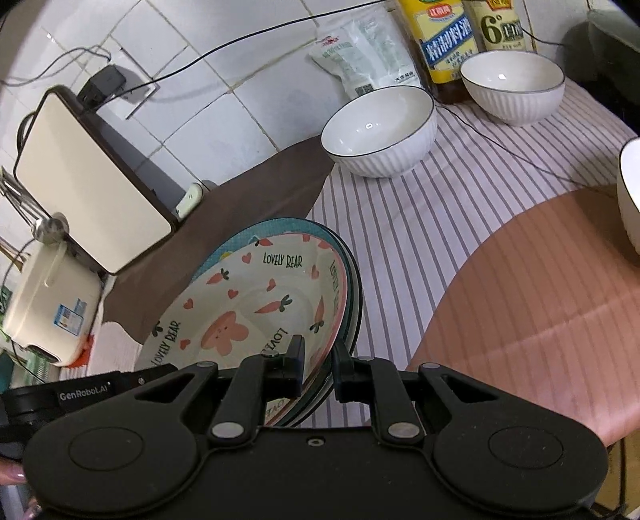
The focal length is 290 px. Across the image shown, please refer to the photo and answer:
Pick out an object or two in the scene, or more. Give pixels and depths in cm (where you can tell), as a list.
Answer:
- black cord (500, 148)
- teal plate (280, 228): 22.0 cm
- rice cooker (48, 308)

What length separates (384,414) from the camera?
6.2 cm

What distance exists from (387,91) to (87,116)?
1.426 ft

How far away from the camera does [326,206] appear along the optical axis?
29.7 centimetres

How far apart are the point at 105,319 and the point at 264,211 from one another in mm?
415

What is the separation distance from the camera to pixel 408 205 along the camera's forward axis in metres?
0.243

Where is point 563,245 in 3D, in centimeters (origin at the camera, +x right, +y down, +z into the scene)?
(17.6, -2.1, 15.4)

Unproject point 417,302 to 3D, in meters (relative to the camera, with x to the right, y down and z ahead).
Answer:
(0.072, 0.019, 0.198)

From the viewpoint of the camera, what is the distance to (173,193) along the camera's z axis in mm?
469

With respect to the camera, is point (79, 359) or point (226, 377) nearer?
point (226, 377)

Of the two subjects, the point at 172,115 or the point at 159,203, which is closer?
the point at 172,115

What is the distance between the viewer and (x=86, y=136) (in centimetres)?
31.5

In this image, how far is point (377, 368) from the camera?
0.294 feet

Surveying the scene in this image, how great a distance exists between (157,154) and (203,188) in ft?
0.342

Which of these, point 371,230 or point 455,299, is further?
point 371,230

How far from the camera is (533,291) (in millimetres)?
155

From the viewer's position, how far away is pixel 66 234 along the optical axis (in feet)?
1.495

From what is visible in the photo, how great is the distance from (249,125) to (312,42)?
154mm
